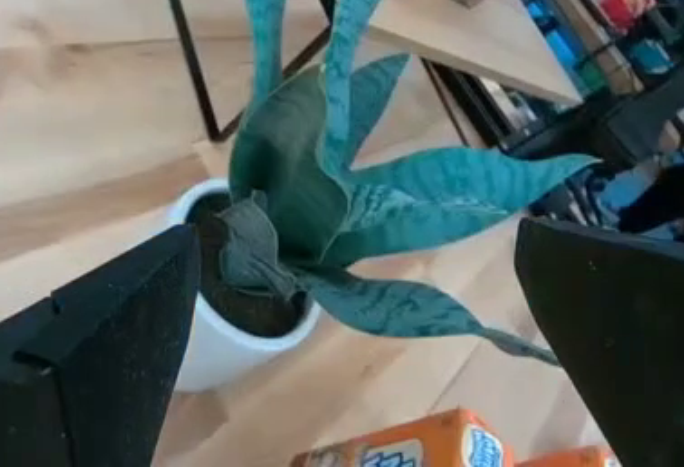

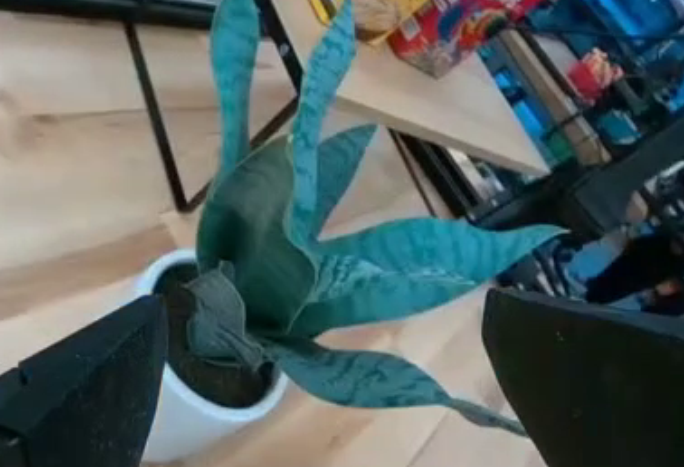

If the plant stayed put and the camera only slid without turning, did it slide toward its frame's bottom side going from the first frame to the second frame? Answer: No
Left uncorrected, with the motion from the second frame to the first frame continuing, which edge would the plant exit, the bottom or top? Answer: Top
